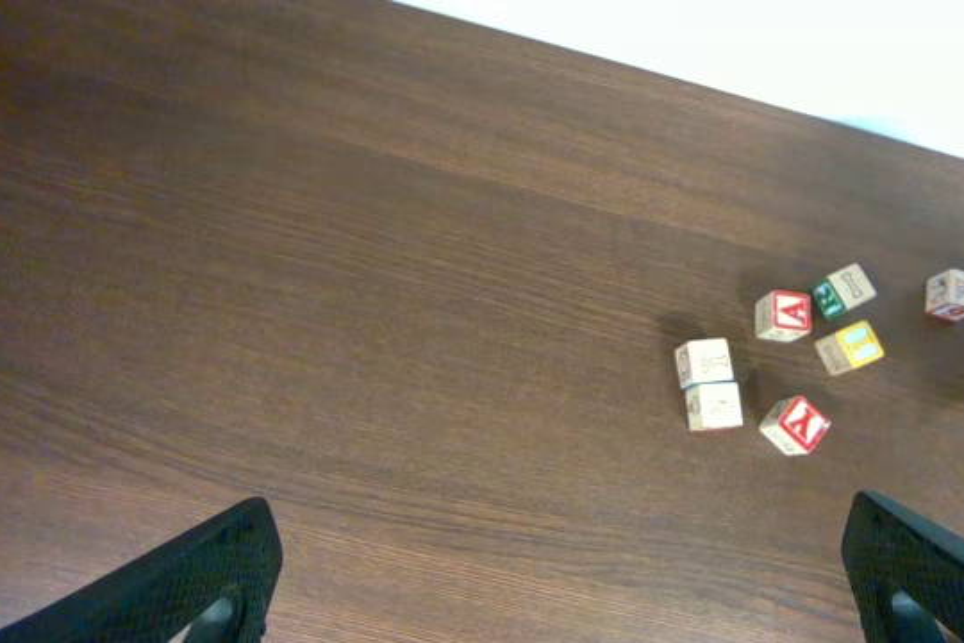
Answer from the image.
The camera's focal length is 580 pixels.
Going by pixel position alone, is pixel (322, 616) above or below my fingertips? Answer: below
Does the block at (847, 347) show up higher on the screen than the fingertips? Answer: yes
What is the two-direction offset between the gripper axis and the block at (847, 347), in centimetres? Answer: right by 21.1 centimetres, then down by 13.5 centimetres
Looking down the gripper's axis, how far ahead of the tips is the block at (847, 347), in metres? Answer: 0.311 metres
